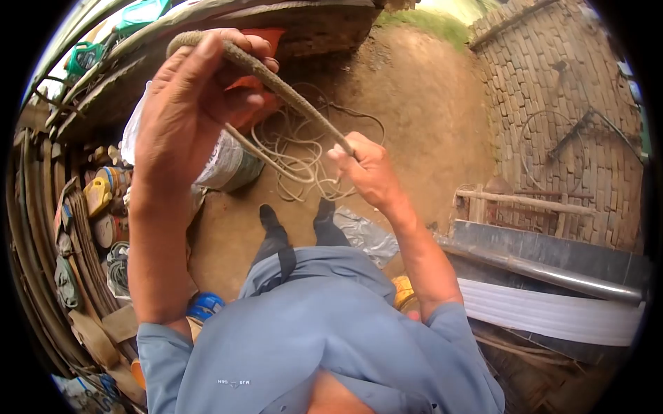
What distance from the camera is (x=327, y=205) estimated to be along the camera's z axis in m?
1.373

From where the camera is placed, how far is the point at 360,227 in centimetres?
147.4

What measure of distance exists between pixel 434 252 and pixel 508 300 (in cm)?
134.3

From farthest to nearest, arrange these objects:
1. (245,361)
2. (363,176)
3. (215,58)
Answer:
(363,176), (245,361), (215,58)

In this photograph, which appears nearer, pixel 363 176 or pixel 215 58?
pixel 215 58

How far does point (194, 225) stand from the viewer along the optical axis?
1.190 metres

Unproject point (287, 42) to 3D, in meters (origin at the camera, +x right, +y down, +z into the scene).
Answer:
(-0.240, -0.901, 0.896)

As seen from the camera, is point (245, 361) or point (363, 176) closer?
point (245, 361)

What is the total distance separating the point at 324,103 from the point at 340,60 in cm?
34.4

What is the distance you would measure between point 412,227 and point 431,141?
4.434ft

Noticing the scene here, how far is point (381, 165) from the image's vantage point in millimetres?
302

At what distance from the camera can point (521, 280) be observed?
37.89 inches

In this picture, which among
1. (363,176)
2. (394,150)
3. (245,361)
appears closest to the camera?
(245,361)

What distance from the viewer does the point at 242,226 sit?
4.190 feet

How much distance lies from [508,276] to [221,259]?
201.8 cm

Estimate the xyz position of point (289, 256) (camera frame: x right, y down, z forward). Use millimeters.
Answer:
(-76, 91, 382)

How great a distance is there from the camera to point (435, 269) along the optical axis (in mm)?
320

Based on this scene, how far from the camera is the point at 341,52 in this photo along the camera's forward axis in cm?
112.0

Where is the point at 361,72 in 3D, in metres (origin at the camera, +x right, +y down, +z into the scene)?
(0.202, -0.904, 1.221)

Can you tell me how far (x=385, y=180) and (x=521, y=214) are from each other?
6.058 feet

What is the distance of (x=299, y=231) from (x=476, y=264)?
1.309m

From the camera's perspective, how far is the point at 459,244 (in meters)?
1.344
